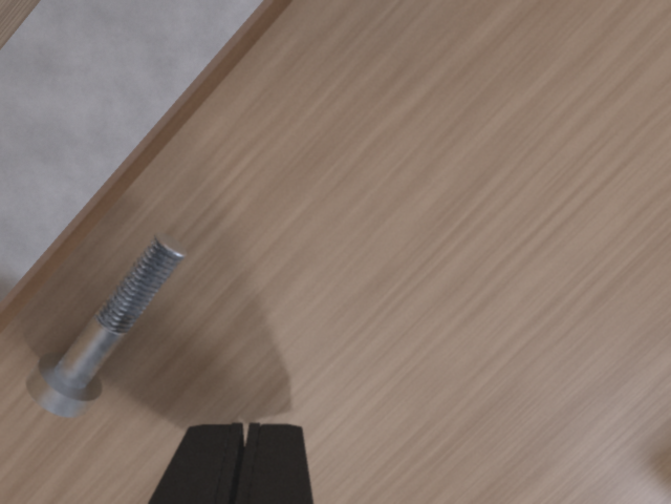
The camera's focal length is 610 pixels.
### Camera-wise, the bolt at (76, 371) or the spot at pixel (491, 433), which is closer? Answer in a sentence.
The bolt at (76, 371) and the spot at pixel (491, 433) differ in depth, and the closer of them is the bolt at (76, 371).

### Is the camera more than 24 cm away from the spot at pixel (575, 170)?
No

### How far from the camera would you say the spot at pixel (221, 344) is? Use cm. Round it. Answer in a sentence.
The camera sees the spot at pixel (221, 344) at a depth of 11 cm.

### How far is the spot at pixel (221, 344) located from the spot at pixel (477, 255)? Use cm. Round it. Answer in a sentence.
The estimated distance from the spot at pixel (477, 255) to the spot at pixel (221, 344) is 5 cm.

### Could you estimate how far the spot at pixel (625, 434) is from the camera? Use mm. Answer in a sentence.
From the lens, the spot at pixel (625, 434) is about 140 mm away.

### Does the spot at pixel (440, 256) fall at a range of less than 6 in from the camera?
Yes

